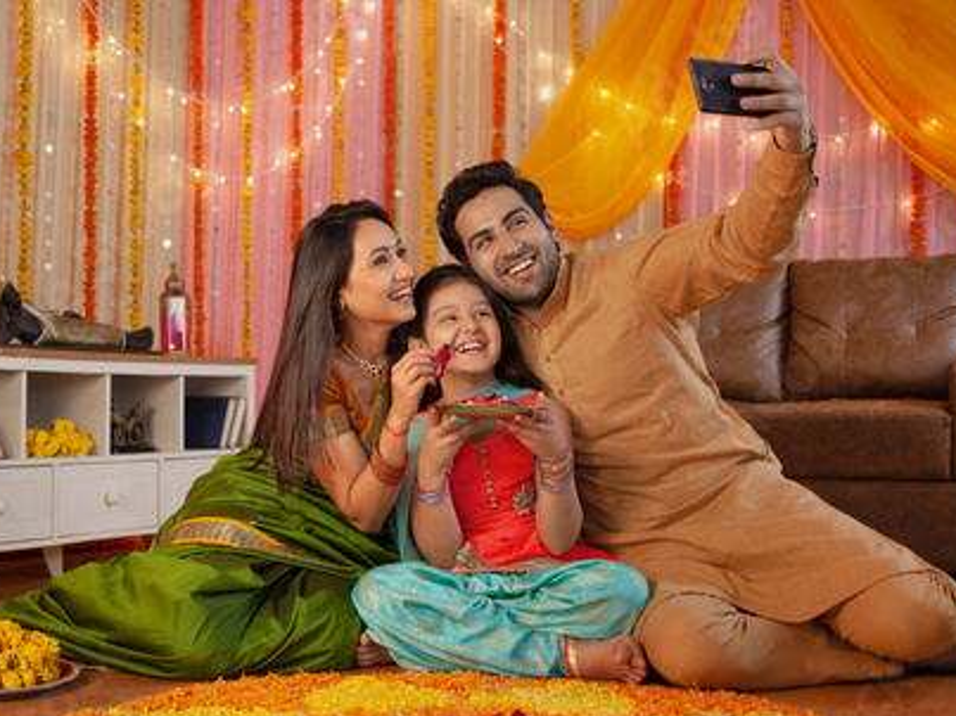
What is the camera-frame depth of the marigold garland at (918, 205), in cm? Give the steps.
Edges: (918, 166), (917, 256)
Real span parallel to the image plane ≈ 32.3 cm
Apparent span = √((918 - 917)² + (256 - 166)²) = 90 px
Focal length ≈ 1040 px
Distance from the camera = focal length · real span / apparent span = 1040 · 32.3 / 90 = 373.2 cm
